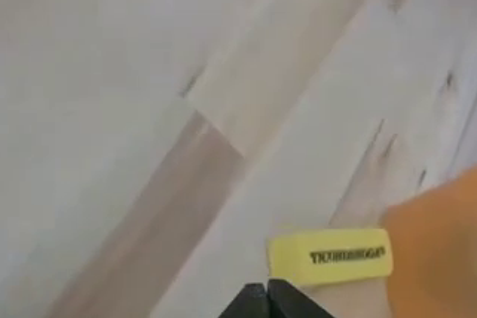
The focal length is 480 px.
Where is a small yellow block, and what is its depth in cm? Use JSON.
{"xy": [330, 254], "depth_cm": 20.8}
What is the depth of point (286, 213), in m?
0.202
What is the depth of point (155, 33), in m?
0.186
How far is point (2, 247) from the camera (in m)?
0.142
